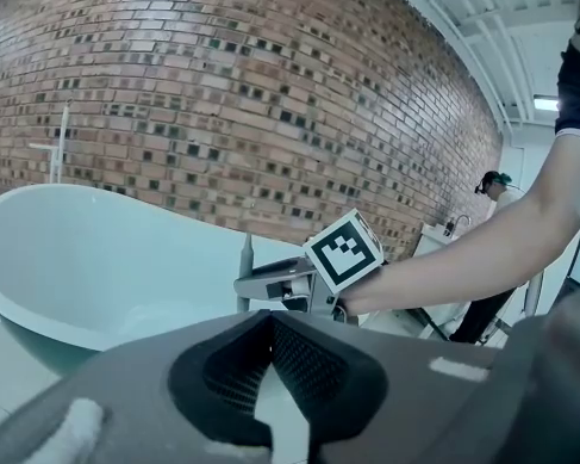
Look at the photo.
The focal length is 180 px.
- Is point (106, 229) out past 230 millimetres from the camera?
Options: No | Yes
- Yes
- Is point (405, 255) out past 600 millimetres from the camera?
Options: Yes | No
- Yes
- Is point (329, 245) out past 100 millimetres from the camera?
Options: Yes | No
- Yes
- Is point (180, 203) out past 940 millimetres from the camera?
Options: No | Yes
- No
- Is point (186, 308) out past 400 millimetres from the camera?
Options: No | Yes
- Yes
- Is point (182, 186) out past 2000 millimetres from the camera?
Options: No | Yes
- No
